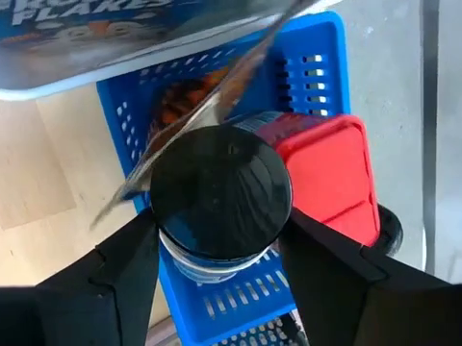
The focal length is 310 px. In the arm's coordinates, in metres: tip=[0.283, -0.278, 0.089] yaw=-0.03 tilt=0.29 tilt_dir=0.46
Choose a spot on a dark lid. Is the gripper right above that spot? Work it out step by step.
Dark lid: at (219, 185)
Spot straight below the gripper: (226, 223)
Gap right in the picture ≈ -0.008 m
Gap up in the picture ≈ 0.018 m
Picture right, in the arm's axes = (cos(yaw), sin(yaw)) = (cos(-0.03), sin(-0.03)) = (1.000, -0.030)
Picture up, in the arm's axes = (-sin(yaw), cos(yaw)) = (0.030, 1.000)
Move = gap right × picture right + gap up × picture up = -0.008 × (1.000, -0.030) + 0.018 × (0.030, 1.000) = (-0.007, 0.018) m
Goal = tip + move = (0.283, -0.278) + (-0.007, 0.018) = (0.276, -0.260) m
Distance to move = √((-0.007)² + 0.018²) = 0.019 m
Lined up (within 0.02 m)? 0.019 < 0.02, so yes
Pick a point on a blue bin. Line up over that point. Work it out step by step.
Blue bin: at (219, 308)
Spot straight below the gripper: (226, 223)
Gap right in the picture ≈ 0.018 m (as if seen from straight overhead; perspective puts the point's pixel left of the landing spot)
Gap up in the picture ≈ -0.077 m
Picture right, in the arm's axes = (cos(yaw), sin(yaw)) = (cos(-0.03), sin(-0.03)) = (1.000, -0.030)
Picture up, in the arm's axes = (-sin(yaw), cos(yaw)) = (0.030, 1.000)
Move = gap right × picture right + gap up × picture up = 0.018 × (1.000, -0.030) + (-0.077) × (0.030, 1.000) = (0.016, -0.078) m
Goal = tip + move = (0.283, -0.278) + (0.016, -0.078) = (0.299, -0.356) m
Distance to move = √(0.016² + (-0.078)²) = 0.080 m
Lined up to begin with (within 0.02 m)? 0.080 ≥ 0.02, so no
